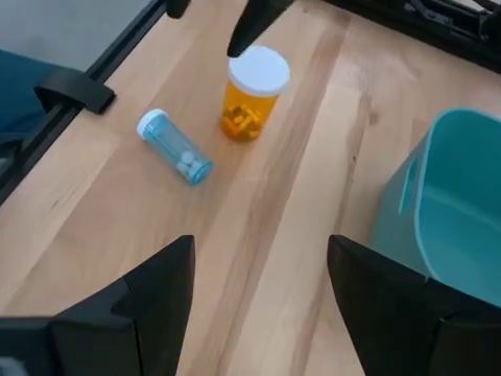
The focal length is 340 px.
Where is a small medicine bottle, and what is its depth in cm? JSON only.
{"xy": [260, 73], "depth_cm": 24.0}
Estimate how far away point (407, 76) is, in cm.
36.6
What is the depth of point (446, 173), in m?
0.28
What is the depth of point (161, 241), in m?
0.24
